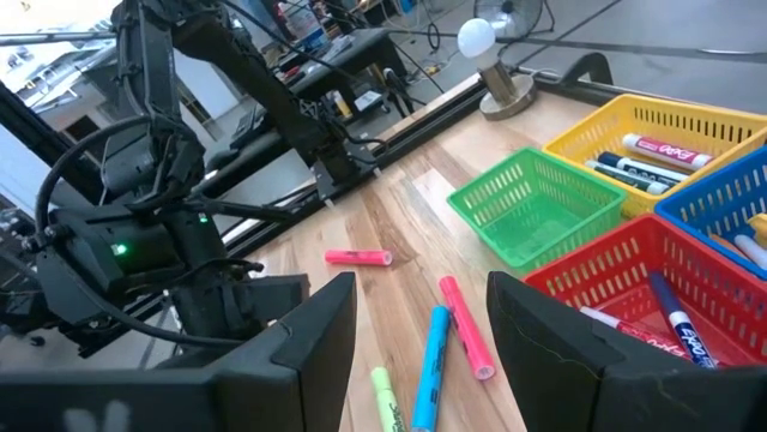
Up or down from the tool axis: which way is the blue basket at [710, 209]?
It's down in the gripper's frame.
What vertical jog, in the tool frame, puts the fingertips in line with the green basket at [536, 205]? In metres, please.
Shift 0.088 m down.
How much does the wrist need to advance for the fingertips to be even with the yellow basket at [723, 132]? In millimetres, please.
Something like 247 mm.
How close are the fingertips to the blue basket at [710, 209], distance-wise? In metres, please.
0.300 m from the fingertips.
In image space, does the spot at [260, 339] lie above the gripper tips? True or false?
False.
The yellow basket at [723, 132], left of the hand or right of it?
Right, that's it.
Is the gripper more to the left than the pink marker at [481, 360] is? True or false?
true
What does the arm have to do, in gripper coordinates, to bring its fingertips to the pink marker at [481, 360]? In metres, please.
Go 0.068 m right, 0.165 m down and 0.160 m forward.
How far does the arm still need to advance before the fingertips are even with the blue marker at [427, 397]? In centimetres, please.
About 14.9 cm.
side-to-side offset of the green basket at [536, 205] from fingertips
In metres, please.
About 0.163 m right, I think.
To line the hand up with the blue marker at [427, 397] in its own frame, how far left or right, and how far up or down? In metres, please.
It's 0.024 m right and 0.193 m down.
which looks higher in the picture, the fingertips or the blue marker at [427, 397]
The fingertips are higher in the picture.
